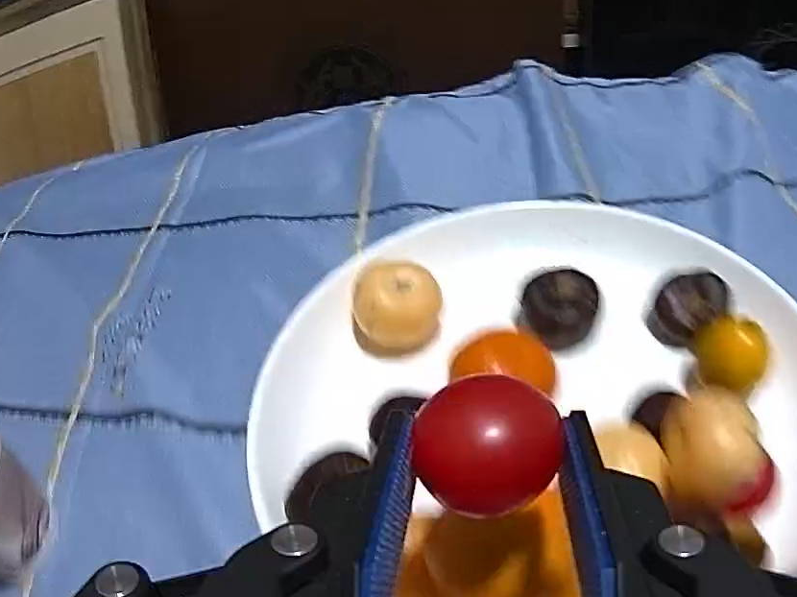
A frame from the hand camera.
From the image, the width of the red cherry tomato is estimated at 2.8 centimeters.
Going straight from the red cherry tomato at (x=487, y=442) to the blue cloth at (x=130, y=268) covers 33.7 centimeters.
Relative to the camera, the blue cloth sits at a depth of 34.1 centimeters.
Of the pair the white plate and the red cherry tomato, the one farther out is the white plate.
